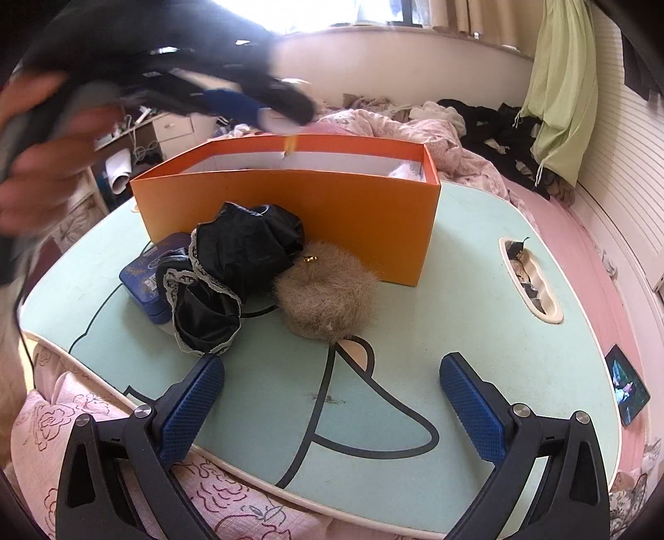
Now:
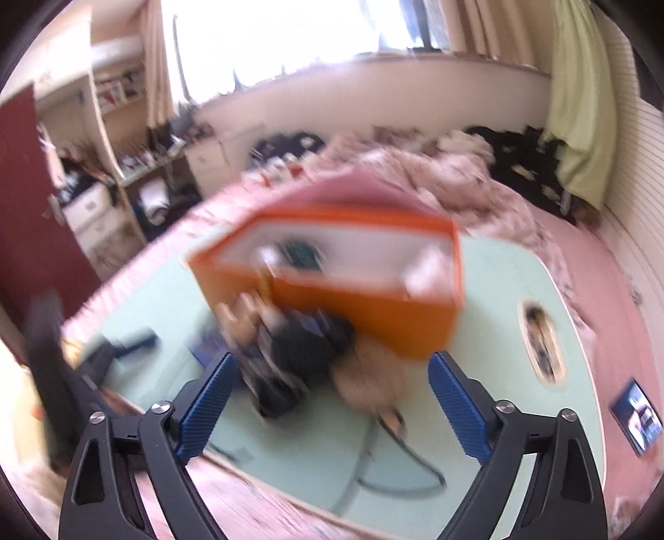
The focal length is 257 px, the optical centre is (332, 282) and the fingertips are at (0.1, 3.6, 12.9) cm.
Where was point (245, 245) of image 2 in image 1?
[193, 169]
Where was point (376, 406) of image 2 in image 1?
[333, 325]
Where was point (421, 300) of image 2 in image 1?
[392, 178]
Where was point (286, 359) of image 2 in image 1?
[216, 259]
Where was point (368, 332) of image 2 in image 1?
[326, 240]
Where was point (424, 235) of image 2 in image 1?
[391, 159]
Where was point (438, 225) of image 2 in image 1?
[406, 149]
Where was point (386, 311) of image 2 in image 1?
[349, 202]
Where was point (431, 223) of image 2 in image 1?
[399, 146]
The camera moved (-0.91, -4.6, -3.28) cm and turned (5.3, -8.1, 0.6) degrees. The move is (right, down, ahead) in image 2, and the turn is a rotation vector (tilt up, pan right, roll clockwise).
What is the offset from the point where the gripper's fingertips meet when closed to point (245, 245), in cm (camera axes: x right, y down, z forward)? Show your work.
In image 1: (193, 169)
Lens distortion: too large to triangulate
Depth: about 29.0 cm
Right of the camera: about -10.4 cm
Down from the camera: about -4.4 cm
From the fingertips = (right, down, depth) - fingertips = (-10.4, -4.4, 29.0) - (0.1, 3.6, 12.9) = (-10.5, -8.0, 16.1) cm
Would the fingertips close on that exact spot? no
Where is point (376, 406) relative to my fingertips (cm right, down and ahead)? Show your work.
In image 1: (333, 325)
Lens distortion: too large to triangulate
Depth: about 14.0 cm
Right of the camera: about 2.6 cm
Down from the camera: about 7.5 cm
From the fingertips = (right, down, depth) - fingertips = (2.6, 7.5, 14.0) - (0.1, 3.6, 12.9) = (2.5, 3.9, 1.1) cm
Would the fingertips close on that exact spot? no
